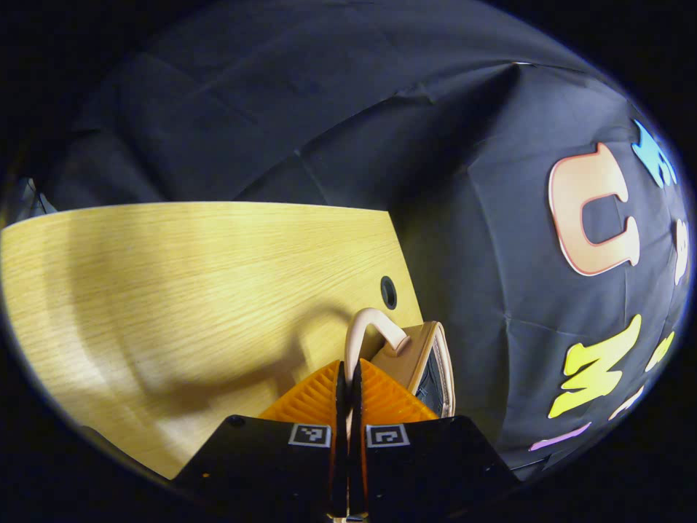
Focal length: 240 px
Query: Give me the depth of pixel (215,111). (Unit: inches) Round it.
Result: Looks like 10 inches.
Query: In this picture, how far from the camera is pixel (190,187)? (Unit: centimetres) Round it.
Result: The depth is 37 centimetres.
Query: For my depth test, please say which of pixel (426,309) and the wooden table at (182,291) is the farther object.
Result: It would be pixel (426,309).
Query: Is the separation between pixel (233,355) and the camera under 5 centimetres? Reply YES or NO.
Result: NO
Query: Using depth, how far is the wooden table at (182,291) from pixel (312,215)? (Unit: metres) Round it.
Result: It comes to 0.15 metres.
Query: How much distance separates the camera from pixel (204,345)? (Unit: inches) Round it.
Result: Approximately 4 inches.
